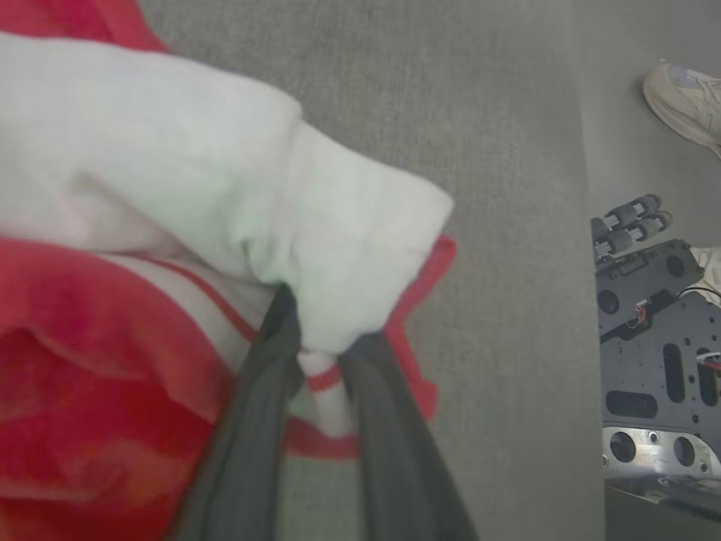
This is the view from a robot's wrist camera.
Input: how far away is the point at (531, 88) from the camera in this shot
A rough figure will do.
Output: The photo places the point at (531, 88) at a depth of 19 cm.
Input: How much distance lies between the point at (548, 184) and the point at (447, 293), point to point? A rough figure will do.
Output: A string stretched from the point at (548, 184) to the point at (447, 293) would measure 8 cm.
Input: Work out how far the point at (548, 184) is from the camera's viewpoint. A rough figure will do.
Output: The distance from the camera to the point at (548, 184) is 17 cm.
Input: Figure out whether the point at (525, 137) or the point at (472, 418) is nearer the camera.
Output: Between the point at (472, 418) and the point at (525, 137), the one that comes first in depth is the point at (472, 418).
Input: From this vantage point, how far off is the point at (486, 268)? A rough figure will do.
Output: In camera coordinates, the point at (486, 268) has a depth of 15 cm.
Input: Please tell me the depth of the point at (447, 293) as seen from the camera. A rough figure will do.
Output: The distance from the camera to the point at (447, 293) is 14 cm.
